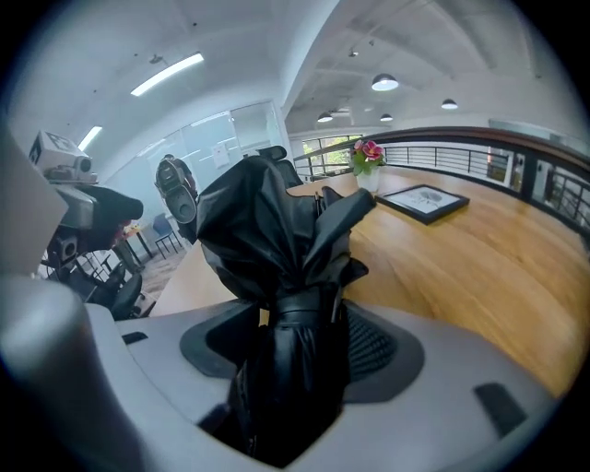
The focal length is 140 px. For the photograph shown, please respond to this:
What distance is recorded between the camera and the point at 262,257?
9.1 centimetres

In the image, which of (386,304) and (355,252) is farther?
(355,252)

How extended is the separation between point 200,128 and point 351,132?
5.805 meters

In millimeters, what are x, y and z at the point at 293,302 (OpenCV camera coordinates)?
(-3, 43, 81)

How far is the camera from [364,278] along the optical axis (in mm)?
147

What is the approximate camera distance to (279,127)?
2.563 meters

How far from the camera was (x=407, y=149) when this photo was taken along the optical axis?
462.9cm

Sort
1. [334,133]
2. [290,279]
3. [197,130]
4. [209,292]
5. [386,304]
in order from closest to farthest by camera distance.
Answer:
1. [290,279]
2. [386,304]
3. [209,292]
4. [197,130]
5. [334,133]

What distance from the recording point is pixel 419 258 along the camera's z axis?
14.3 cm

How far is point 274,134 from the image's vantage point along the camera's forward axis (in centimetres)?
274.1

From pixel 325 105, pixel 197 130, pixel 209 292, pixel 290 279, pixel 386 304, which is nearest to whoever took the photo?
pixel 290 279

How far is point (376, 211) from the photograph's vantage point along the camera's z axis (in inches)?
10.83

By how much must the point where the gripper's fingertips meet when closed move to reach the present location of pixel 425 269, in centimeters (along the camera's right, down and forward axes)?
(15.7, -1.0, 2.1)

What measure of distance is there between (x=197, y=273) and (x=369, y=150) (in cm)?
49.2

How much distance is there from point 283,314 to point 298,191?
1.812 feet

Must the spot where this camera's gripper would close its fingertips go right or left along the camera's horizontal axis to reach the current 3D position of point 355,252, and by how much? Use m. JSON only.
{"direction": "right", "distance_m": 0.089}

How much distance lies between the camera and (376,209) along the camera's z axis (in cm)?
28.3

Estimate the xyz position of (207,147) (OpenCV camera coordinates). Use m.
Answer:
(-1.871, -1.789, 2.341)

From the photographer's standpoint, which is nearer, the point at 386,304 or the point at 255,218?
the point at 255,218

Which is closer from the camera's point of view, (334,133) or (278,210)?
(278,210)

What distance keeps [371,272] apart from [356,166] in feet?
1.012

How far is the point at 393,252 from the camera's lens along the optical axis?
16.8cm

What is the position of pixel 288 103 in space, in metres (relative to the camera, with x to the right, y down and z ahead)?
(-0.191, -2.572, 2.184)

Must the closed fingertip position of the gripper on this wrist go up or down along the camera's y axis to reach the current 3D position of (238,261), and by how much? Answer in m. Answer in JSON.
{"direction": "up", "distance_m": 0.033}

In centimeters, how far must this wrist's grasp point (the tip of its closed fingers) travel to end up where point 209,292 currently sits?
14.4

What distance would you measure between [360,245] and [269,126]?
3.581m

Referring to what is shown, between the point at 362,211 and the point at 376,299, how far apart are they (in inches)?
3.88
